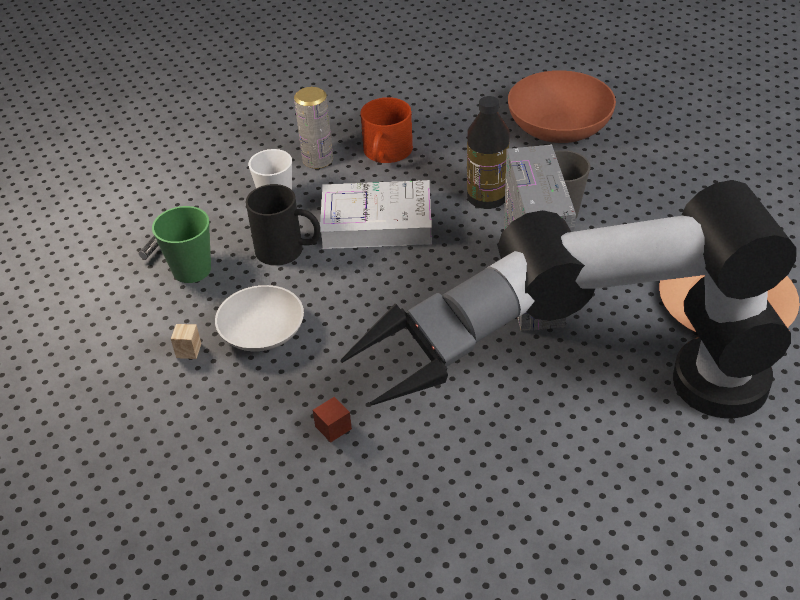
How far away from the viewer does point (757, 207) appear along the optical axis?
3.923 ft

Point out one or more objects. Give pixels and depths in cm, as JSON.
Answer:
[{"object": "cube", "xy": [332, 419], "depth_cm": 135.1}]

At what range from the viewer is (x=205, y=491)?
4.334 ft

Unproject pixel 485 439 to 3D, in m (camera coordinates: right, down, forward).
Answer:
(0.111, 0.180, 1.361)

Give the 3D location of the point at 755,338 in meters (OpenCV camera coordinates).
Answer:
(0.431, 0.047, 1.275)

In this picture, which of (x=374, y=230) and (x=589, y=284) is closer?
(x=589, y=284)

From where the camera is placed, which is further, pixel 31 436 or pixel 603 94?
pixel 603 94

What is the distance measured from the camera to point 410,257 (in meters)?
1.619

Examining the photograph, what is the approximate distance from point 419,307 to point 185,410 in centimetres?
37.4

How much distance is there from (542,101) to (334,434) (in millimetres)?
813

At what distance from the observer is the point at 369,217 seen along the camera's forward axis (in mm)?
1636

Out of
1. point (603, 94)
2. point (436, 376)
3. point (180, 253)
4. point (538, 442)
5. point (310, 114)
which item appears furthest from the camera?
point (603, 94)

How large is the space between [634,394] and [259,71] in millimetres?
1018

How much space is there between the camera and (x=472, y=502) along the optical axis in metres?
1.292

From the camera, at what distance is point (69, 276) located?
1621 mm

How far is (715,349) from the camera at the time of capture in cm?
129.1

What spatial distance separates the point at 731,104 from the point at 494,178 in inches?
20.40

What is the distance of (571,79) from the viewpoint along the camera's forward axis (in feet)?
6.147
